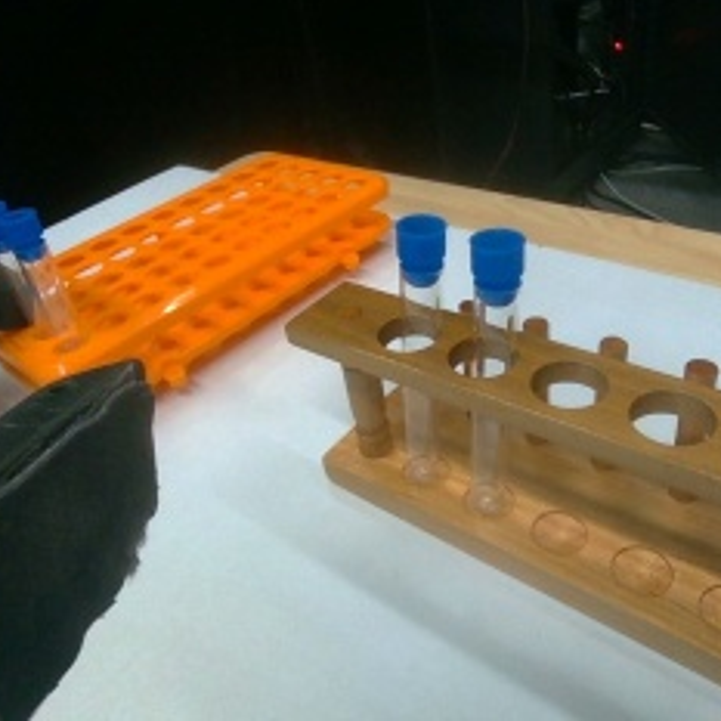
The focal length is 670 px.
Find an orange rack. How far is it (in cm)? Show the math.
Location: (177, 280)
Edge pixels: (14, 371), (386, 188)
Span in pixels = sqrt((386 - 14)^2 + (371 - 188)^2) = 415 px
Physical span ≈ 23.9 cm
Distance = focal length * physical span / span in pixels = 670 * 23.9 / 415 = 38.6 cm
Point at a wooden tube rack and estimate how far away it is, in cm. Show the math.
Location: (645, 527)
Edge pixels: (589, 613), (712, 367)
Span in pixels = sqrt((712 - 589)^2 + (613 - 367)^2) = 275 px
Physical span ≈ 9.2 cm
Distance = focal length * physical span / span in pixels = 670 * 9.2 / 275 = 22.4 cm
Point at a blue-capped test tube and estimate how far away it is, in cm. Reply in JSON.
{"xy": [419, 230], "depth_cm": 20.6}
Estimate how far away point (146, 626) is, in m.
0.251
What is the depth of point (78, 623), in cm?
7.2
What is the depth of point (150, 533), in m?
0.287
